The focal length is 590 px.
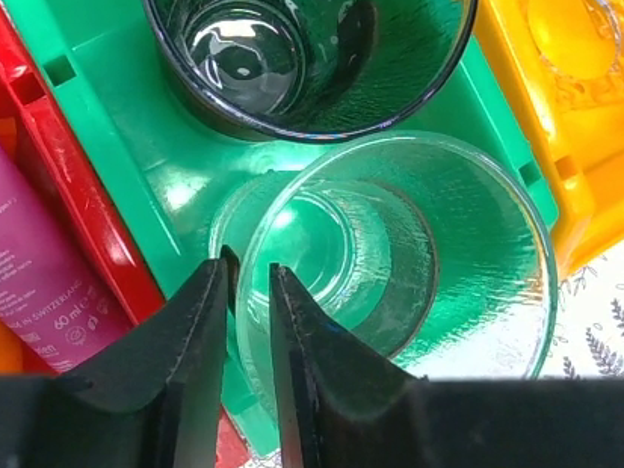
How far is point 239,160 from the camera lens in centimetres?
23.7

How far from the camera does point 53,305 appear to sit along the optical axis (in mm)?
178

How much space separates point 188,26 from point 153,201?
71 millimetres

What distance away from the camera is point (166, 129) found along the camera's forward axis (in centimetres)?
22.8

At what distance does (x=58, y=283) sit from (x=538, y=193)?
15.3 cm

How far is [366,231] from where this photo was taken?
206 millimetres

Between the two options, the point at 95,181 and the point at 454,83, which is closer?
the point at 95,181

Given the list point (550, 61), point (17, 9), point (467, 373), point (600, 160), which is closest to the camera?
point (17, 9)

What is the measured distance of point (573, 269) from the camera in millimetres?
249

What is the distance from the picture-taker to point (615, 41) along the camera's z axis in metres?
0.182

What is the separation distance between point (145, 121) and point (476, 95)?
12.2cm

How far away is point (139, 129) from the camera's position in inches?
8.85

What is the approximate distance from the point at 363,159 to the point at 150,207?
0.058 meters

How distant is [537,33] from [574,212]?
2.35 inches

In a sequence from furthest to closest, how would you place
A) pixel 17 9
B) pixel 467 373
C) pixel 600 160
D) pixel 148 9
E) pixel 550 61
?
pixel 600 160 → pixel 550 61 → pixel 467 373 → pixel 17 9 → pixel 148 9

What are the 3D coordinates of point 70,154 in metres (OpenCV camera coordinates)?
(-0.065, -0.021, 0.152)

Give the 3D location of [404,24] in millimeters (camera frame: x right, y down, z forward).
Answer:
(27, -61, 172)

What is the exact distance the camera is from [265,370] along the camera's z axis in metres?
0.148

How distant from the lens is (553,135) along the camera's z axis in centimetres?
19.4

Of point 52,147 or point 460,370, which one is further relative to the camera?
point 460,370

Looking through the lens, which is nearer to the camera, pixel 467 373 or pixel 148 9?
pixel 148 9

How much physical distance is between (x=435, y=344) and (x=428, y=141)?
69mm

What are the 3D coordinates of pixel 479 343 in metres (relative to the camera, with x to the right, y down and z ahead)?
(0.047, 0.031, 0.174)
